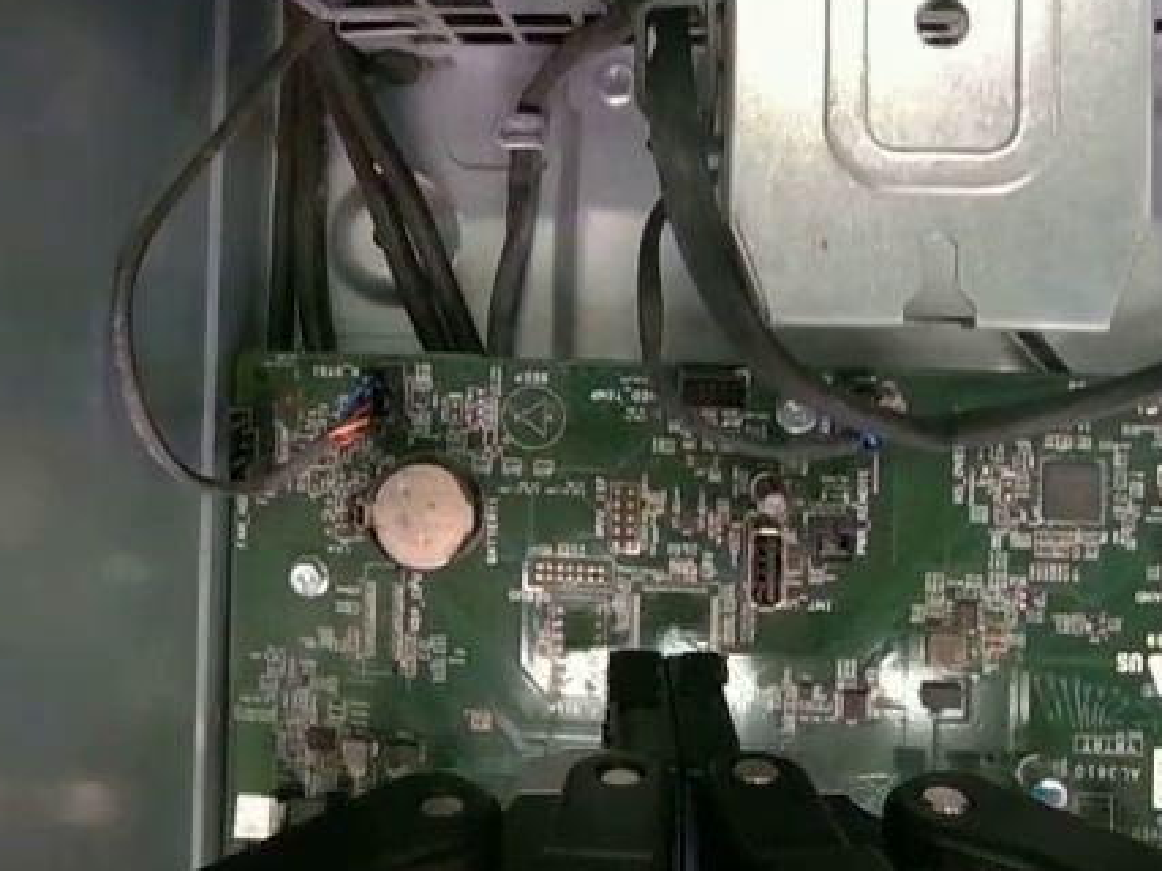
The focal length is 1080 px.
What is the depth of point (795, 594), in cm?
20.6
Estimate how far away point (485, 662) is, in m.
0.210
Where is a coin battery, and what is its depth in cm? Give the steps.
Pixel: (423, 510)
Opposite edges: (384, 553), (465, 472)
Size in the image = sqrt((465 - 384)^2 + (553 - 472)^2) = 115 px
Real size: about 2.2 cm
Depth = focal length * real size / size in the image = 1080 * 2.2 / 115 = 20.7 cm
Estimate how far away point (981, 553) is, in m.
0.203
